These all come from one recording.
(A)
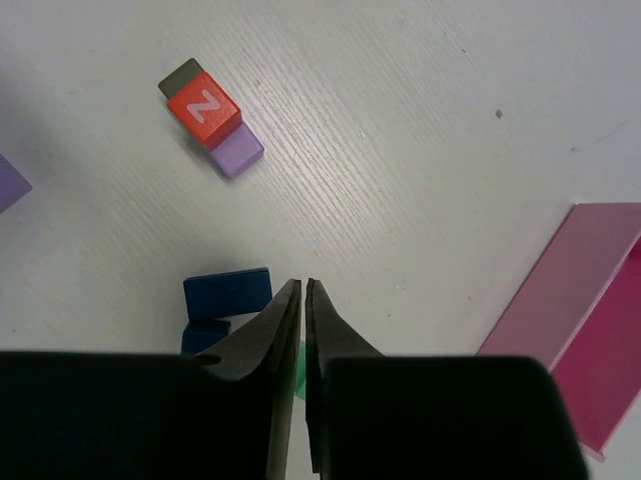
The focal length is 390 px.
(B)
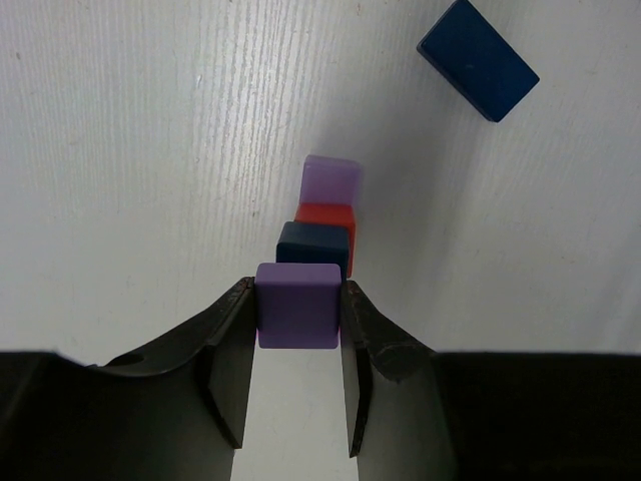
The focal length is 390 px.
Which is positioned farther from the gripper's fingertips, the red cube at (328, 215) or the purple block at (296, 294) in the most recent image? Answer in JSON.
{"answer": "red cube"}
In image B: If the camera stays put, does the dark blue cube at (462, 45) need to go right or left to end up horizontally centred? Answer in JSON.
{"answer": "left"}
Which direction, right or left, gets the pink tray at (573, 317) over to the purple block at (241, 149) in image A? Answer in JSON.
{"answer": "left"}
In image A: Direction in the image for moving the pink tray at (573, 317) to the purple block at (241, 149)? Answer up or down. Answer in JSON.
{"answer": "up"}
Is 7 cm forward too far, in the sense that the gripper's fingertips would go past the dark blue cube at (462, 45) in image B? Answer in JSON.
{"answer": false}
